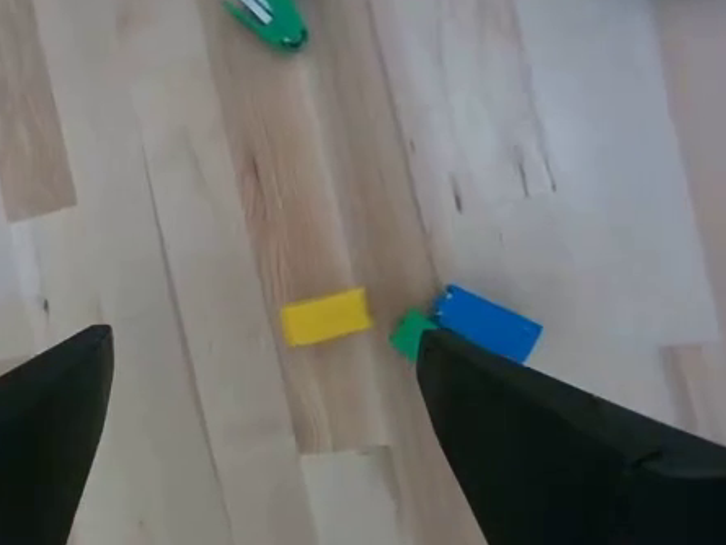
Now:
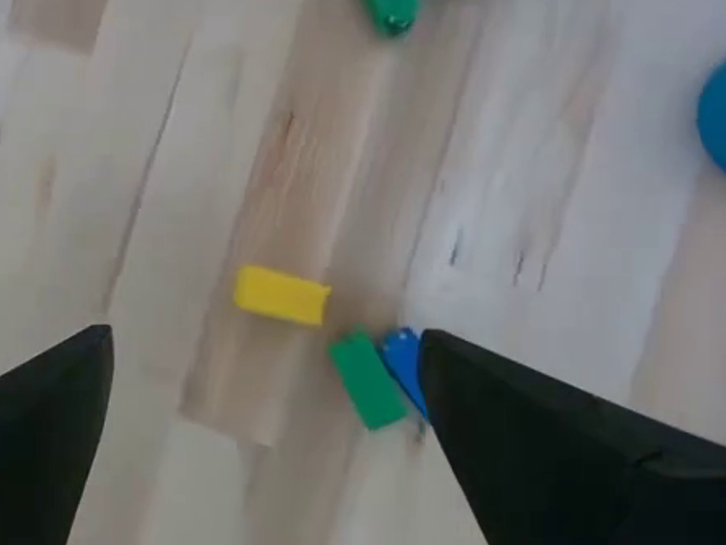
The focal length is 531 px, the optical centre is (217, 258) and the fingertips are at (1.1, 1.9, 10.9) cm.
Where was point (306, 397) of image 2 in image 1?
[396, 387]
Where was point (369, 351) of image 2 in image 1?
[423, 324]
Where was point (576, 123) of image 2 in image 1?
[502, 24]
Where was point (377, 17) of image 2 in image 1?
[273, 43]
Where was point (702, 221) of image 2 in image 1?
[677, 35]
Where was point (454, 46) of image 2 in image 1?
[353, 25]
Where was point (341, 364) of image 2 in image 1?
[407, 349]
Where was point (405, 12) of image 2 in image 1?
[293, 27]
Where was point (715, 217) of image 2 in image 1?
[687, 23]
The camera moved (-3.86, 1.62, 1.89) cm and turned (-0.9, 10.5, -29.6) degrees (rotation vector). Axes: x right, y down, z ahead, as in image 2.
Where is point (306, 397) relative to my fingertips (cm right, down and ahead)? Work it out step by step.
In image 1: (396, 387)
Lens distortion: small
With the camera's turn undone = (396, 387) rotated by (0.9, -10.5, 29.6) degrees = (216, 420)
Parallax in x = 216 - 306 = -90 px
Pixels from centre = 216 - 217 = -1 px
Depth = (focal length * move right - pixels from centre * move ahead) / parallax = (531 * (-3.86) - (-1) * 1.89) / (-90) = (-2049.66 - (-1.89)) / (-90) = -2047.77 / (-90) = 22.8 cm
Right of the camera = (x - centre x) * depth / focal length = (306 - 217) * 22.8 / 531 = 3.8 cm
Down from the camera = (y - centre y) * depth / focal length = (397 - 258) * 22.8 / 531 = 6.0 cm
From the fingertips = (right, down, depth) - fingertips = (3.8, 6.0, 22.8) - (1.1, 1.9, 10.9) = (2.7, 4.1, 11.9) cm
Between the fingers? no
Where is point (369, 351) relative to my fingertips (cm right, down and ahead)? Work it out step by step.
In image 1: (423, 324)
Lens distortion: small
With the camera's turn undone = (423, 324) rotated by (0.9, -10.5, 29.6) degrees = (267, 378)
Parallax in x = 267 - 369 = -102 px
Pixels from centre = 267 - 217 = 50 px
Depth = (focal length * move right - pixels from centre * move ahead) / parallax = (531 * (-3.86) - 50 * 1.89) / (-102) = (-2049.66 - 94.5) / (-102) = -2144.16 / (-102) = 21.0 cm
Right of the camera = (x - centre x) * depth / focal length = (369 - 217) * 21.0 / 531 = 6.0 cm
Down from the camera = (y - centre y) * depth / focal length = (351 - 258) * 21.0 / 531 = 3.7 cm
From the fingertips = (right, down, depth) - fingertips = (6.0, 3.7, 21.0) - (1.1, 1.9, 10.9) = (4.9, 1.8, 10.1) cm
Between the fingers? no
